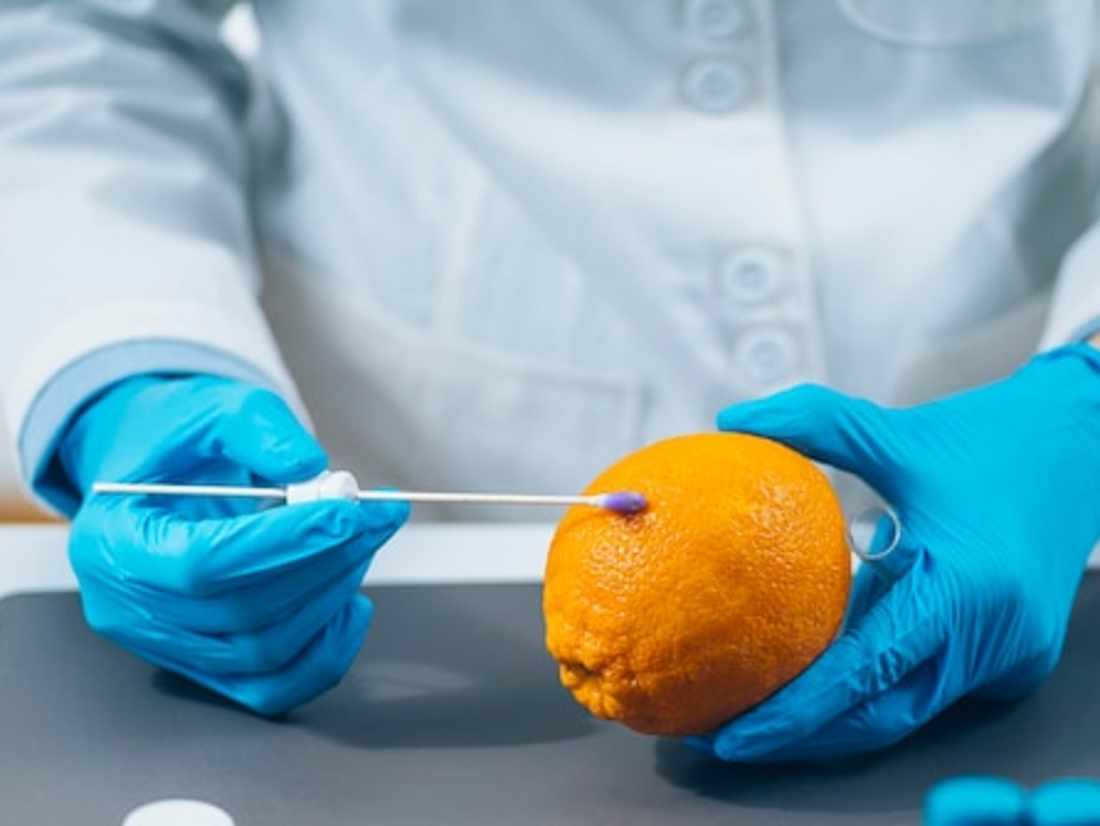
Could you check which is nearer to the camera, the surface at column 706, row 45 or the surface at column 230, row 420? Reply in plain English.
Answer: Pretty sure it's the surface at column 230, row 420.
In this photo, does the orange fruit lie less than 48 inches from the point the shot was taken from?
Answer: yes
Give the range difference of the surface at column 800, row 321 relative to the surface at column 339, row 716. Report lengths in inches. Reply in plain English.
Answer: Depth difference is 8.1 inches.
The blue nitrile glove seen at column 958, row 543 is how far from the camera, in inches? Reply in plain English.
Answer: 36.6 inches or so.
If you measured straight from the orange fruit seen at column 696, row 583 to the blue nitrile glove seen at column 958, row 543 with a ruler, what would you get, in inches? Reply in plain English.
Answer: They're about 4.2 inches apart.
